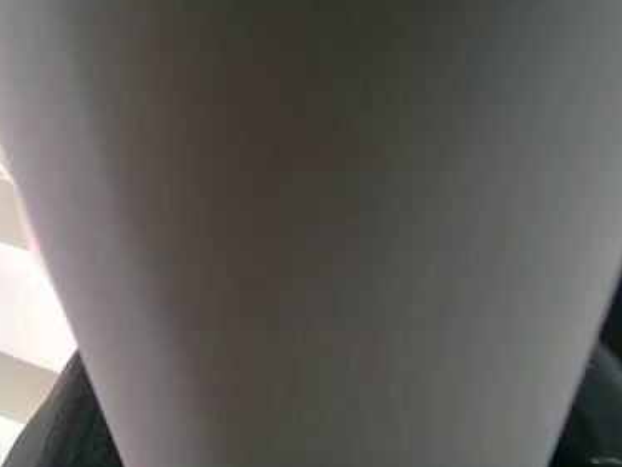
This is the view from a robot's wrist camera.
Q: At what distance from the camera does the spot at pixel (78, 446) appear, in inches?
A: Around 2.3 inches
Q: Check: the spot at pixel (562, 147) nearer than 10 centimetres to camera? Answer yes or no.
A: Yes
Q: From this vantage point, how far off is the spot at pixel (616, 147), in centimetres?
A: Around 5.0 centimetres
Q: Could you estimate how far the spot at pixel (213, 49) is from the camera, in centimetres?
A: Around 4.0 centimetres
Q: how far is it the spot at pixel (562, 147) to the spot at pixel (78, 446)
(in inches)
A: Around 1.8 inches
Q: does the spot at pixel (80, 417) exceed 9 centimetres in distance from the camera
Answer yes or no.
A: No
